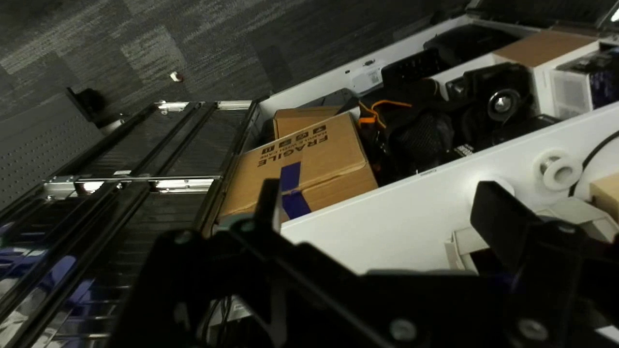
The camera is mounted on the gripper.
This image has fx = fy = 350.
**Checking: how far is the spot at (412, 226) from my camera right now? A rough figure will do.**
I'd say 61 cm.

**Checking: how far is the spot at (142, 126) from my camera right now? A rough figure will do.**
I'd say 127 cm.

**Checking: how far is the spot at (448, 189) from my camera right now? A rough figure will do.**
I'd say 58 cm.

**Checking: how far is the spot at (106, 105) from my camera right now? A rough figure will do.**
I'd say 162 cm.

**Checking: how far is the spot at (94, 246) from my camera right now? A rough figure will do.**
I'd say 63 cm.

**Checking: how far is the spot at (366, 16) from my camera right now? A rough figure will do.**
I'd say 147 cm.

